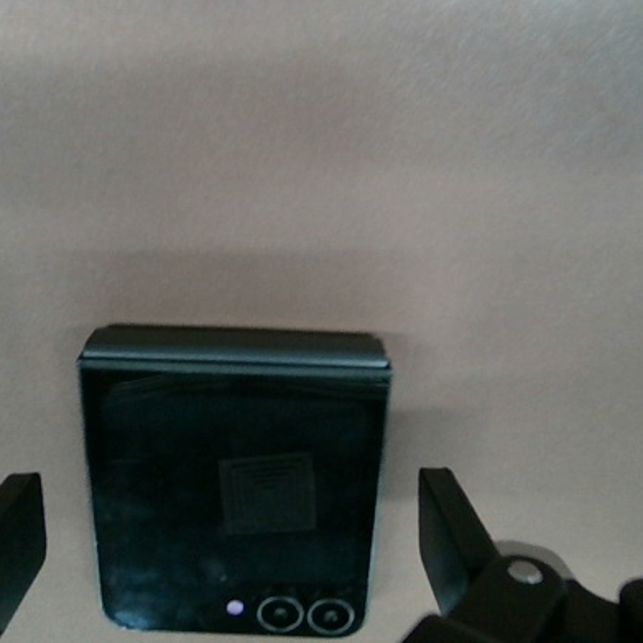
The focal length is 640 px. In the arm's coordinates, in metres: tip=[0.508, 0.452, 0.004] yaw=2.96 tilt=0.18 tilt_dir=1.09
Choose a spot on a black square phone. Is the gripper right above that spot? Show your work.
Black square phone: pixel (234, 438)
Spot straight below the gripper: (231, 482)
Offset right in the image ≈ 0.001 m
Offset up in the image ≈ 0.020 m
Image right, in the arm's axes = (cos(yaw), sin(yaw)) = (cos(2.96), sin(2.96)) = (-0.984, 0.181)
Image up, in the arm's axes = (-sin(yaw), cos(yaw)) = (-0.181, -0.984)
Move = offset right × image right + offset up × image up = 0.001 × (-0.984, 0.181) + 0.020 × (-0.181, -0.984) = (-0.005, -0.019) m
New position = tip + move = (0.508, 0.452) + (-0.005, -0.019) = (0.503, 0.433) m
Distance to move = √((-0.005)² + (-0.019)²) = 0.01965 m
Lined up (within 0.02 m)? 0.01965 < 0.02, so yes
